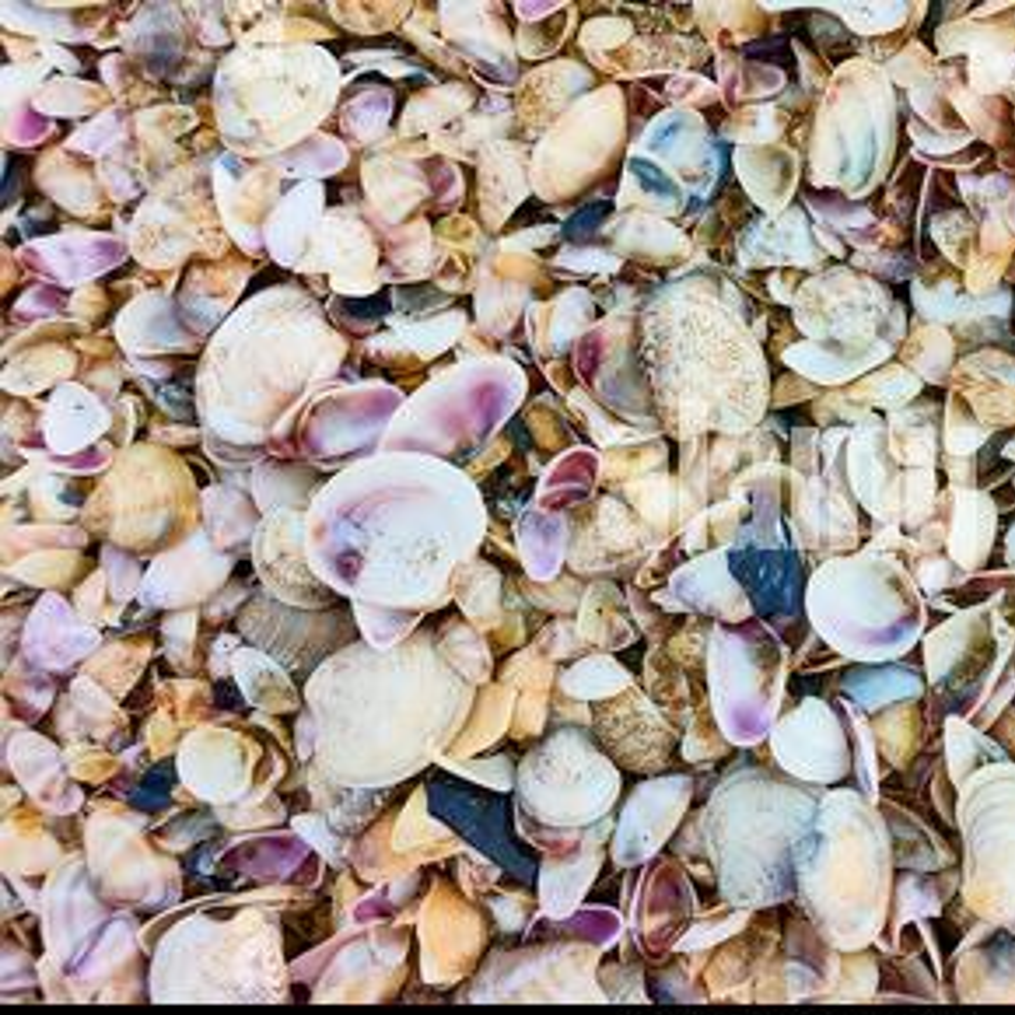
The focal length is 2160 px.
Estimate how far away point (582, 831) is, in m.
0.278
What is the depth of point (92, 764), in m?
0.286
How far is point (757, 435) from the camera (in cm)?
28.2
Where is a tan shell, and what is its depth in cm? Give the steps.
Position in the image: (383, 712)
Opposite edges: (316, 754), (453, 670)
Apparent size = √((453 − 316)² + (754 − 670)²) = 161 px
True size ≈ 2.0 cm
Depth = focal length × true size / apparent size = 2160 × 2.0 / 161 = 26.8 cm
